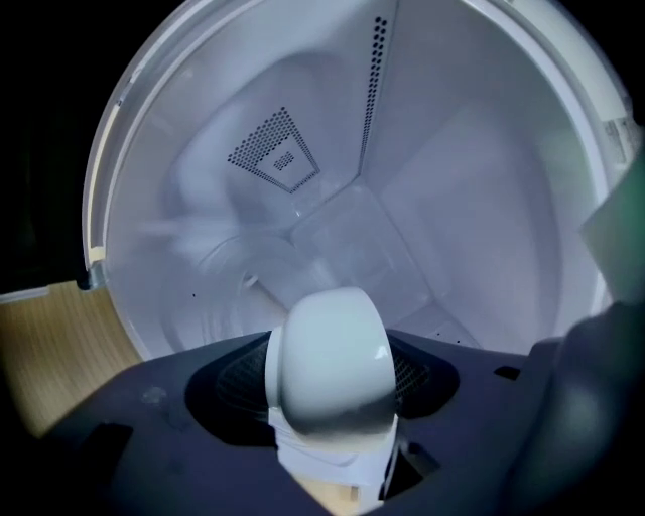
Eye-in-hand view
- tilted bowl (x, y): (329, 348)
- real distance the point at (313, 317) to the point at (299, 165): 14.6 centimeters
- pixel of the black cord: black cord not found
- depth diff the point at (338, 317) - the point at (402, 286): -19.7 centimeters
